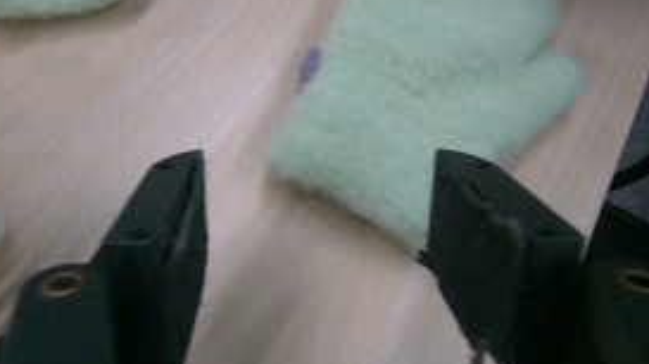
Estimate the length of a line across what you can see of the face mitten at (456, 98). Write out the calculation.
Physical size ≈ 6.8 cm
Edge pixels: (328, 26), (529, 139)
Size in pixels = √((529 - 328)² + (139 - 26)²) = 231 px
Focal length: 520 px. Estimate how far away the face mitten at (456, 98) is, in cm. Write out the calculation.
Depth = focal length × physical size / size in pixels = 520 × 6.8 / 231 = 15.3 cm
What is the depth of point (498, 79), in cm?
15.2
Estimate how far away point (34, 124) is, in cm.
15.2
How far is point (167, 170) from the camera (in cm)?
9.4
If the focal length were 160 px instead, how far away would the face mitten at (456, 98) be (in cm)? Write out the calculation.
Depth = focal length × physical size / size in pixels = 160 × 6.8 / 231 = 4.7 cm
